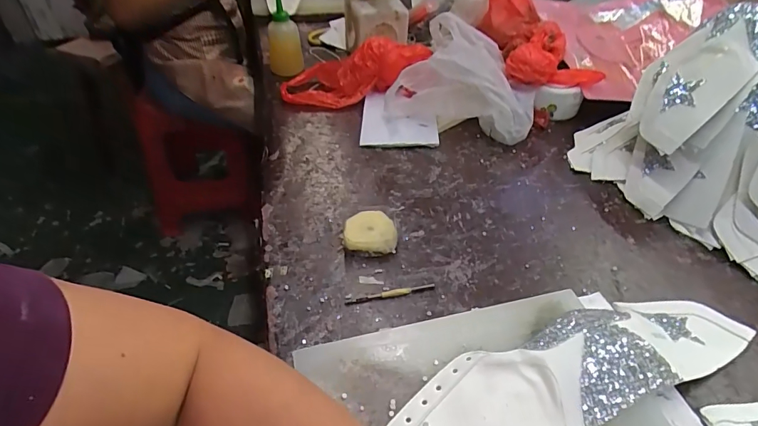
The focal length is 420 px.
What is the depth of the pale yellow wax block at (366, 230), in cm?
51.7
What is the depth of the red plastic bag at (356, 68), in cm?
79.2
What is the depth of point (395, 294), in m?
0.46
